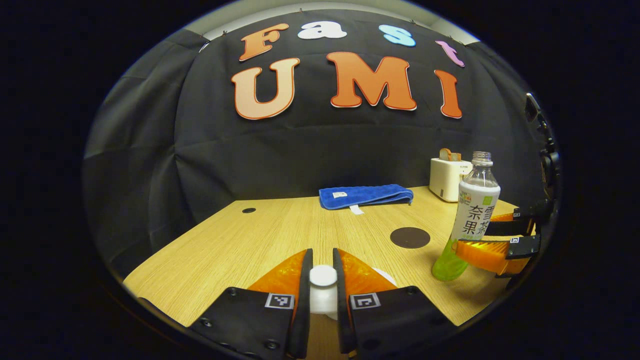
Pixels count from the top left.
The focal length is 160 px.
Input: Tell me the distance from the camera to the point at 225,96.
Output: 529 millimetres, roughly.
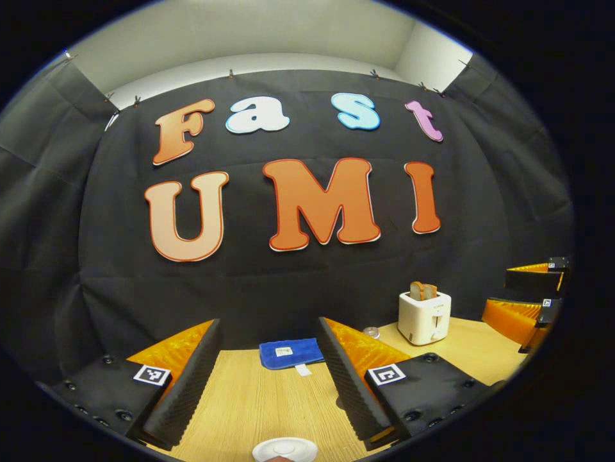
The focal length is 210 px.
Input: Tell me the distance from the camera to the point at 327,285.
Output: 627 millimetres, roughly.
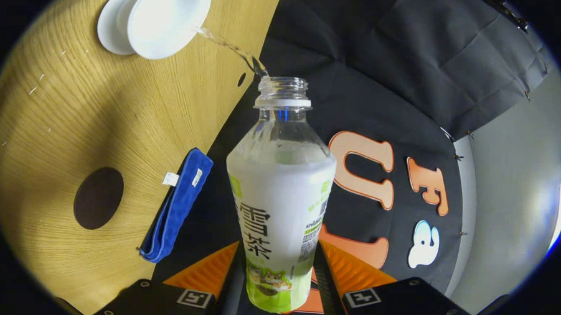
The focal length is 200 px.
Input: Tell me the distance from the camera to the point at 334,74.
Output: 761 millimetres, roughly.
